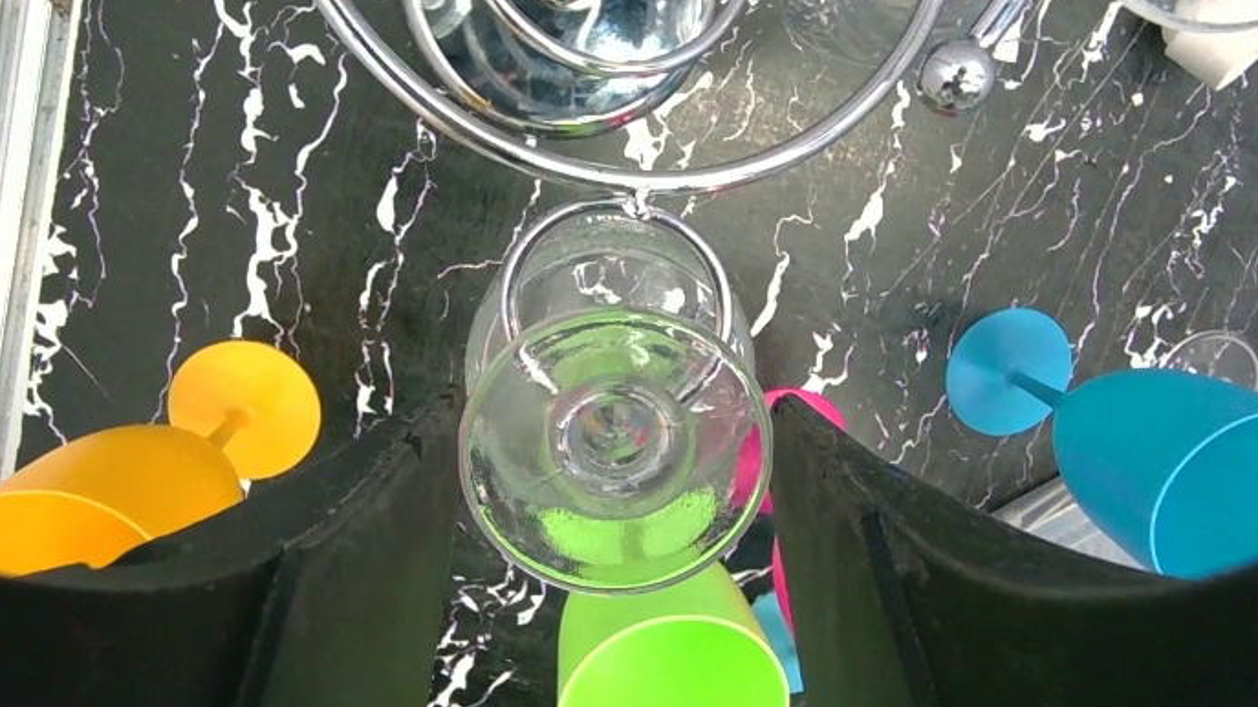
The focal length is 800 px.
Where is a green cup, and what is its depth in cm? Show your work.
Location: (667, 660)
Edges: (559, 652), (771, 652)
Size in pixels = 771 - 559 = 212 px
Real size ≈ 7.5 cm
Depth = focal length · real size / size in pixels = 800 · 7.5 / 212 = 28.3 cm
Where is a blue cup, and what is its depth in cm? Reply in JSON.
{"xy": [1216, 475], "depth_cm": 33.5}
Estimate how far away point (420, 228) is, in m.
0.388
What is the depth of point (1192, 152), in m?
0.421
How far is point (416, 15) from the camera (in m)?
0.347
